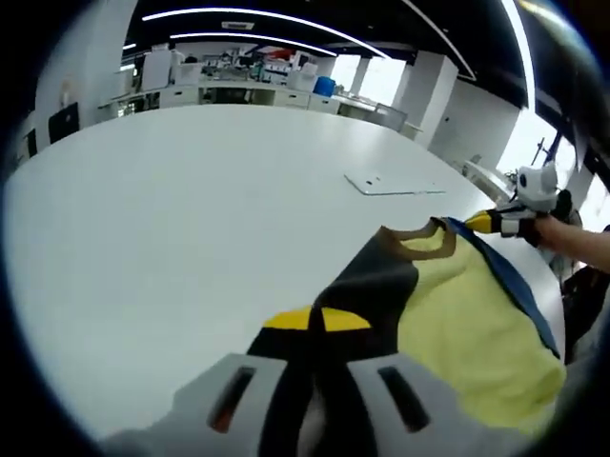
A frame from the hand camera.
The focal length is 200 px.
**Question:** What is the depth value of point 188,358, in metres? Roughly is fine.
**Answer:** Approximately 0.08 m.

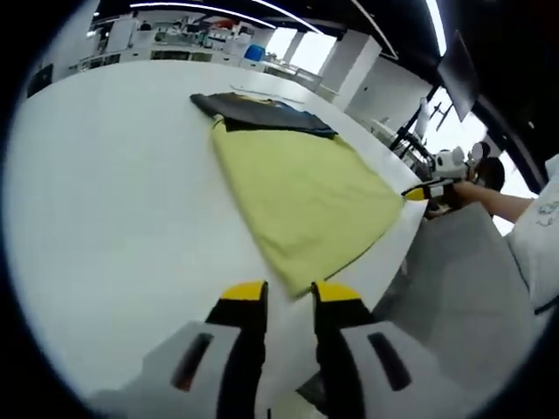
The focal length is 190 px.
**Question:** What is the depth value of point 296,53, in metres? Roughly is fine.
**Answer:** Approximately 4.85 m.

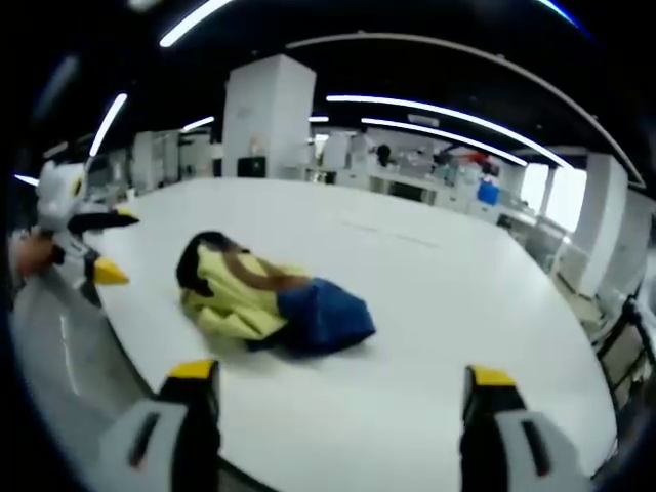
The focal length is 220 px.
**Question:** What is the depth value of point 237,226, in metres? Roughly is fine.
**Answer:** Approximately 0.54 m.

